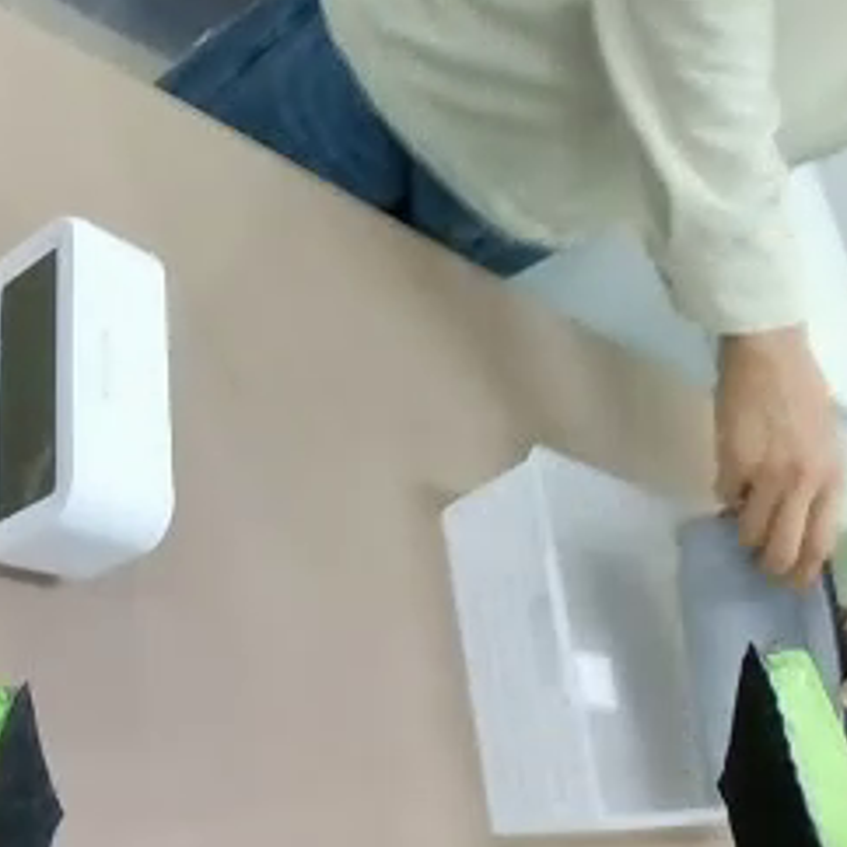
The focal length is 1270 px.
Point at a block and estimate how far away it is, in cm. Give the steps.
Pixel: (71, 393)
Endpoints: (71, 218), (71, 579)
Size in pixels = 579 - 218 = 361 px
Physical size ≈ 14.2 cm
Depth = focal length * physical size / size in pixels = 1270 * 14.2 / 361 = 50.0 cm
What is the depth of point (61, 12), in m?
2.16
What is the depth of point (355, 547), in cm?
65.9
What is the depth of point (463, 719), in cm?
66.0
